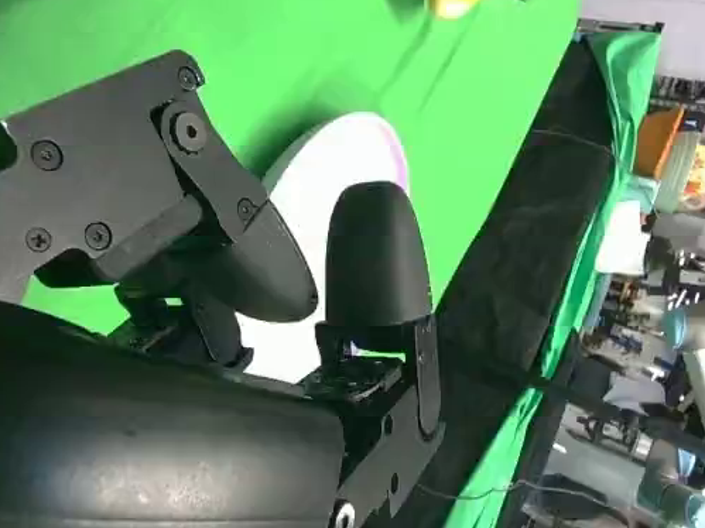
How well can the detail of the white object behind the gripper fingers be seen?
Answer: It is so bright that it looks washed out, with little surface detail visible.
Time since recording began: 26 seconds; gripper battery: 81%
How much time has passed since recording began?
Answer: 26 seconds have passed since recording began.
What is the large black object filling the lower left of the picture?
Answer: Part of the robot gripper
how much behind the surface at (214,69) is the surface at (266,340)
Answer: Seen from the camera, the surface at (266,340) lies further off than the surface at (214,69) by about 0.072 meters.
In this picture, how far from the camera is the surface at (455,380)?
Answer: The surface at (455,380) lies at roughly 0.858 meters from the camera.
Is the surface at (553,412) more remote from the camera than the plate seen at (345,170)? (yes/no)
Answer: Yes
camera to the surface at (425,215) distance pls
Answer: Looking through the camera, the surface at (425,215) is about 0.534 meters away.
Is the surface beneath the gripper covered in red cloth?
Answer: No, it's green.
